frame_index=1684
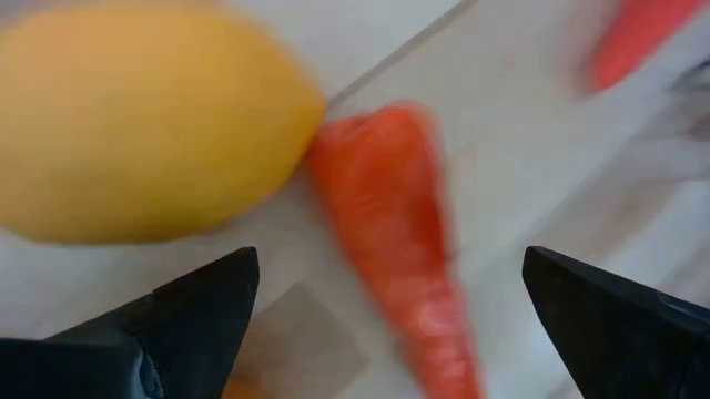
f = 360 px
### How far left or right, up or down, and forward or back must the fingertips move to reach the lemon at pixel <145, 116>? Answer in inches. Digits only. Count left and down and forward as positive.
2.0, -1.9, -1.0

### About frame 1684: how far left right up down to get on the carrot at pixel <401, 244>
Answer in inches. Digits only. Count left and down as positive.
-0.1, -0.4

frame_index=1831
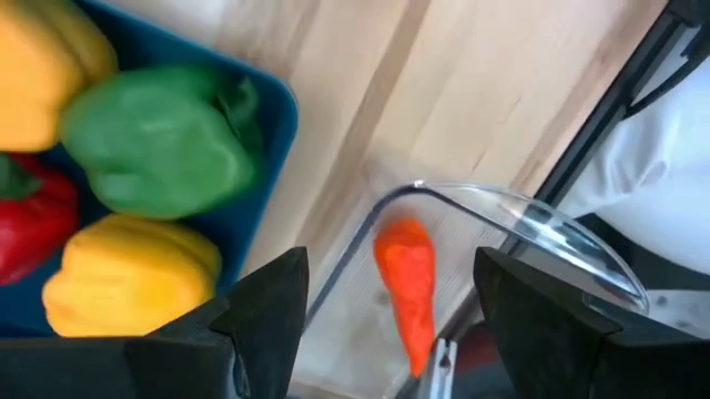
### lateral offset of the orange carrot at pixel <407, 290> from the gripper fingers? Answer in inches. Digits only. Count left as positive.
-0.9

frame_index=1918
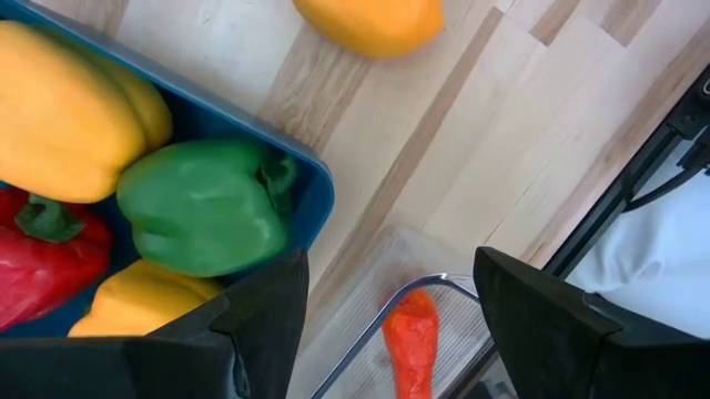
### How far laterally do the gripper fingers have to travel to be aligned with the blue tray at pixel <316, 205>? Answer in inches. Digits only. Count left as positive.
1.3

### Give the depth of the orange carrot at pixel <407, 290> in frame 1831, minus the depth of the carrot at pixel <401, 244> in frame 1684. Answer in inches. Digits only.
5.9

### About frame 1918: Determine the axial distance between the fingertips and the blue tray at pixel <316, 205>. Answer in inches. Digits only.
3.1

